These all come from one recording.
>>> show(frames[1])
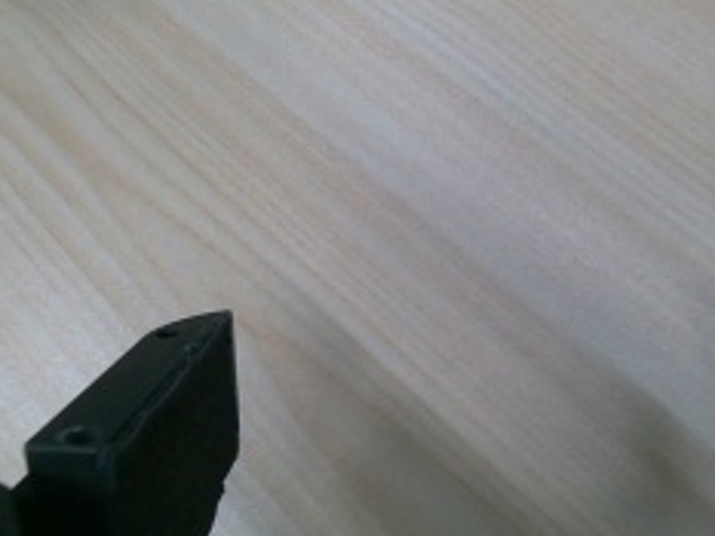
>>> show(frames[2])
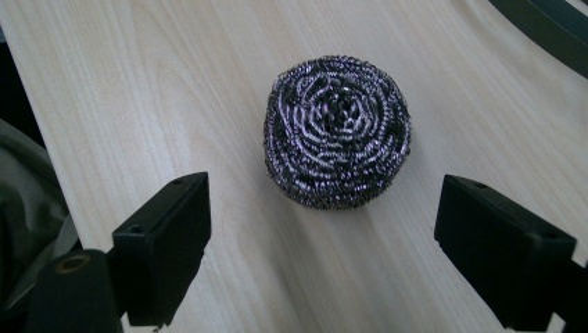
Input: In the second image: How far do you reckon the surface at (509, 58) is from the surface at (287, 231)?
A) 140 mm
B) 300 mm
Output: A
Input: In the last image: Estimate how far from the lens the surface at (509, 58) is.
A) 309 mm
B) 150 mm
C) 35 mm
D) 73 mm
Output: B
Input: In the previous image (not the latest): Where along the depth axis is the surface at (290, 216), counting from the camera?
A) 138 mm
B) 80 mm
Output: A
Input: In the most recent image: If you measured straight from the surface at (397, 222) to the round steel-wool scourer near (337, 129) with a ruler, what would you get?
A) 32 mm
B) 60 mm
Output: B
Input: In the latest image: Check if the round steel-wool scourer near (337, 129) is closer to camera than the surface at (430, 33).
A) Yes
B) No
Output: A
